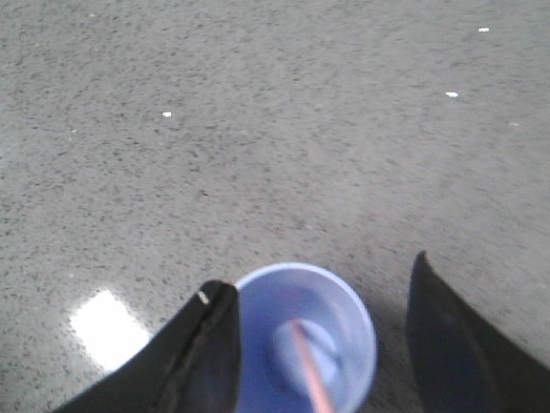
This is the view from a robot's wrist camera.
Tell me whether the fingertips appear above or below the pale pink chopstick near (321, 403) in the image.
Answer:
above
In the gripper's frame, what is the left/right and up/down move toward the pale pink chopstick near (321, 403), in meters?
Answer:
right 0.001 m, down 0.104 m
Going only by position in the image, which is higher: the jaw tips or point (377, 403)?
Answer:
the jaw tips
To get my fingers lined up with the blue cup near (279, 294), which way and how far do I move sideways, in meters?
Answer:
left 0.021 m
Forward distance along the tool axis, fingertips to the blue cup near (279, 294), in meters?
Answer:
~0.144 m
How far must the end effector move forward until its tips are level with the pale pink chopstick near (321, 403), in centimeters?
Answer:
~8.0 cm
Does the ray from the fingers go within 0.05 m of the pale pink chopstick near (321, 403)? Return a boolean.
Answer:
false
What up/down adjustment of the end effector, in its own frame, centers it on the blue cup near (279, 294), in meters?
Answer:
down 0.091 m
